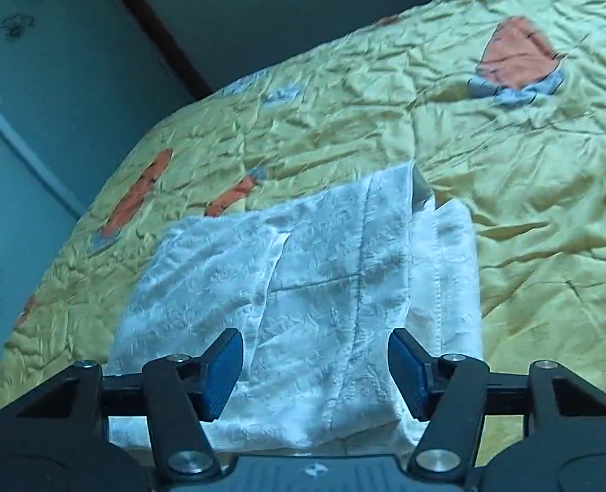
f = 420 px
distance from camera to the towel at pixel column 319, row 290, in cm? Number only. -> 26.3
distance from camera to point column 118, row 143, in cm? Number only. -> 125.0
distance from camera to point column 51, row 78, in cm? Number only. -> 104.6
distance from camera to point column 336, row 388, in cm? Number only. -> 20.2
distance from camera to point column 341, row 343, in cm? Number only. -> 22.9
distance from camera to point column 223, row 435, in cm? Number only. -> 21.3
